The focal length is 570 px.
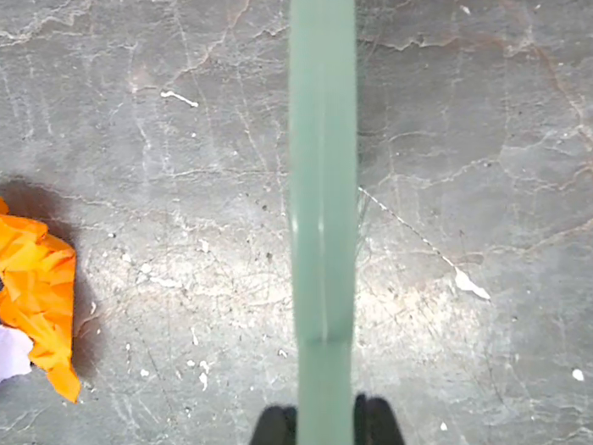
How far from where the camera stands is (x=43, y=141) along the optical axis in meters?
0.240

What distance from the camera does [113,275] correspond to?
25.5 cm

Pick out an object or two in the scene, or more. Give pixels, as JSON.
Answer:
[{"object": "teal brush", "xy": [323, 130]}]

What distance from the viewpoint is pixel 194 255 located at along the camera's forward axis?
246 mm

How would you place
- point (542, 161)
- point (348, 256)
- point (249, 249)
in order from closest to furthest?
point (348, 256)
point (542, 161)
point (249, 249)

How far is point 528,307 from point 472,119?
0.074m

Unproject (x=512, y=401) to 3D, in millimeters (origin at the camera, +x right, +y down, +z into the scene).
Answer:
(89, 65, 245)

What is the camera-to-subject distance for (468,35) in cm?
20.1

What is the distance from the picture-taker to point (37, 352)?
0.848ft

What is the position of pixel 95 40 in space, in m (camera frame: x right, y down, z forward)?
(-0.080, -0.069, 0.222)

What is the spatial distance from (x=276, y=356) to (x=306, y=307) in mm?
178

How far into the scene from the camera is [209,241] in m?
0.243

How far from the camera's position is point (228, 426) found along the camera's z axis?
0.884 ft

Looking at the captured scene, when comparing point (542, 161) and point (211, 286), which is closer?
point (542, 161)

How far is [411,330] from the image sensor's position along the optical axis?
24.2 cm

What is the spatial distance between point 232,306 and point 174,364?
37mm
